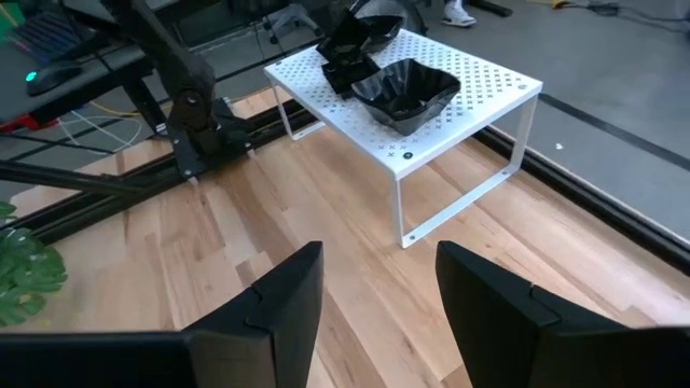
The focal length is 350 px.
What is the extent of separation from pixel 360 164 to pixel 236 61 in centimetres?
278.6

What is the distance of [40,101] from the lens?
779 millimetres

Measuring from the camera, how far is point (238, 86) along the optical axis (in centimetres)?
263.7

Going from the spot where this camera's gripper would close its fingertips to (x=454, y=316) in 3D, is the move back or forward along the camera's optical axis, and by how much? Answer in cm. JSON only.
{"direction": "back", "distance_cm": 1.8}

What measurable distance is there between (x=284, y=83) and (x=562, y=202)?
404 mm

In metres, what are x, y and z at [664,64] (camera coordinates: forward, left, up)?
(2.010, -1.810, 0.751)

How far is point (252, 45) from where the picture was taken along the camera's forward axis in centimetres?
311.8

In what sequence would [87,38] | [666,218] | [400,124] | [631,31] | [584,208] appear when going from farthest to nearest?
[631,31]
[666,218]
[87,38]
[584,208]
[400,124]

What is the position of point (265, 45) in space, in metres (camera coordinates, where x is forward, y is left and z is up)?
(3.064, 0.760, 1.302)

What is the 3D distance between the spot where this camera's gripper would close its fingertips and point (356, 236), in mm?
353

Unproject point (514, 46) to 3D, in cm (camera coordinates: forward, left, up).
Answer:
(240.7, -112.6, 101.8)

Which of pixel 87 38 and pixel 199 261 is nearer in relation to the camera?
pixel 199 261

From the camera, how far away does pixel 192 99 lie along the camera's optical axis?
515 mm

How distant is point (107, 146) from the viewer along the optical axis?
2.227 meters

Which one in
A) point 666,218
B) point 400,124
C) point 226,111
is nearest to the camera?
point 400,124

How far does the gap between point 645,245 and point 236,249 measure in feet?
1.617

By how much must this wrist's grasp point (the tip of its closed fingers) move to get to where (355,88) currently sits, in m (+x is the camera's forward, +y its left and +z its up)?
(0.266, 0.007, 0.131)

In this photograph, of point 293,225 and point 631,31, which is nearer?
point 293,225

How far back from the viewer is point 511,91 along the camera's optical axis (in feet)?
1.300

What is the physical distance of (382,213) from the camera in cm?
48.0

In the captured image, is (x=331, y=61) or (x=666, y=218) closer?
(x=331, y=61)

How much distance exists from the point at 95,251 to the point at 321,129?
404 millimetres

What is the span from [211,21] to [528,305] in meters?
3.791

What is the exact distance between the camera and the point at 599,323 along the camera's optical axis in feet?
0.193

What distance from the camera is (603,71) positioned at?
2.060m

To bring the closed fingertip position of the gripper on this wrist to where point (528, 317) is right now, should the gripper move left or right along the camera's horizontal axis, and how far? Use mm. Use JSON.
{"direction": "right", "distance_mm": 20}

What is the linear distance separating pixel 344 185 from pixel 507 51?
7.735 ft
